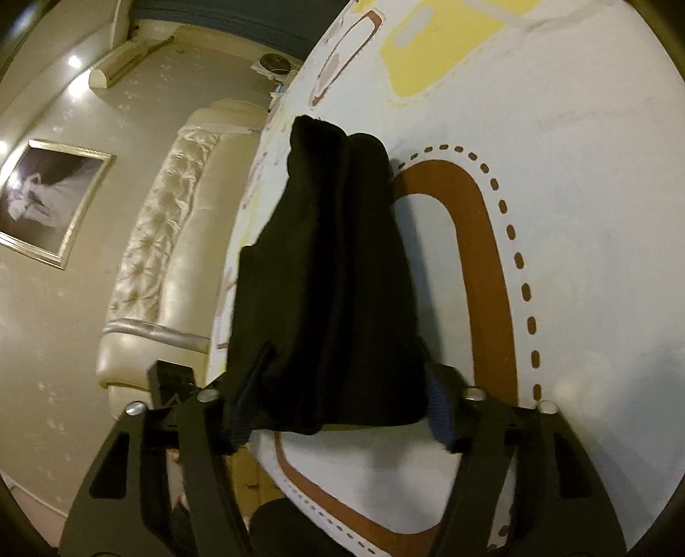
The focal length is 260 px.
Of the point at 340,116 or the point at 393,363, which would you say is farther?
the point at 340,116

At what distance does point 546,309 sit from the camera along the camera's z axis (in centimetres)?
6.5

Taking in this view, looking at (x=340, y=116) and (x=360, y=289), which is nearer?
(x=360, y=289)

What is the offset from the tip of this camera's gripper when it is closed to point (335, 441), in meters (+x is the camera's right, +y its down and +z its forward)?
(-0.006, 0.071, 0.016)

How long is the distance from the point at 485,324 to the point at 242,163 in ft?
4.903

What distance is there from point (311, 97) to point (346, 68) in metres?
0.180

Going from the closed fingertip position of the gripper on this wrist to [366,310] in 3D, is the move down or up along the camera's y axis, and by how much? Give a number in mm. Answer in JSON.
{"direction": "up", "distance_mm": 22}

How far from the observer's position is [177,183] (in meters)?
1.160

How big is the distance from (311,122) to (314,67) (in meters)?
0.789

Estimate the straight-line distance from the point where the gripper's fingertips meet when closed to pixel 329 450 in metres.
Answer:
0.084

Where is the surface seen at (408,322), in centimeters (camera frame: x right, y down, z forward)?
(2.7, 2.0, 10.4)

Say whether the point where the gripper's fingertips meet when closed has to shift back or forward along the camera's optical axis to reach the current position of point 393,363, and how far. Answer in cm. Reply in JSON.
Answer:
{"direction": "back", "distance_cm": 3.3}

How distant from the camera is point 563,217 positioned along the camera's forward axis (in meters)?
0.064

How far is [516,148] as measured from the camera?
3.28 inches

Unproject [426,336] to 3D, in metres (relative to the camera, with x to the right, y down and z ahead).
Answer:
(0.037, 0.027, 0.109)

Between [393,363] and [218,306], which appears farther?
[218,306]

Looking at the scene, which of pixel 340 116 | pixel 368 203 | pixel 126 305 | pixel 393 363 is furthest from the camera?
pixel 126 305

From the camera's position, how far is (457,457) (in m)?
0.076

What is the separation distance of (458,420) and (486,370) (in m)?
0.025

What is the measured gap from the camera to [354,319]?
105mm

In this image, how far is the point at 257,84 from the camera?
193.0cm

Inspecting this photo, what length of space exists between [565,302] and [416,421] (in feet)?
0.242

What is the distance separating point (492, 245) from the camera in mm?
90

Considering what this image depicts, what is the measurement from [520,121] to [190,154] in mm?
1640

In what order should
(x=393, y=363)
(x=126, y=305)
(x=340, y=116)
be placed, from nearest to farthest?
(x=393, y=363), (x=340, y=116), (x=126, y=305)

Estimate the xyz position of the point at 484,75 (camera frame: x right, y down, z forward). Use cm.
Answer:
(8.0, -11.2, 9.9)

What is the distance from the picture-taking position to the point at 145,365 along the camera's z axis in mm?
816
